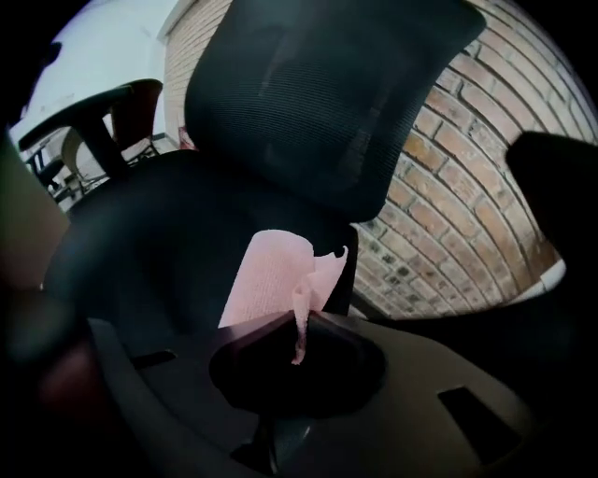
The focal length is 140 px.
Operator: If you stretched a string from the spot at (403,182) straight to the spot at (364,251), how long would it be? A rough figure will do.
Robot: Roughly 25 cm
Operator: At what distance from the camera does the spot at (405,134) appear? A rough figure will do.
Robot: Roughly 12 cm
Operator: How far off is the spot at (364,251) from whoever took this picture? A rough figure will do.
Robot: Roughly 45 cm
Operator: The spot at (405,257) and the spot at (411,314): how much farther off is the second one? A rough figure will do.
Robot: Roughly 7 cm
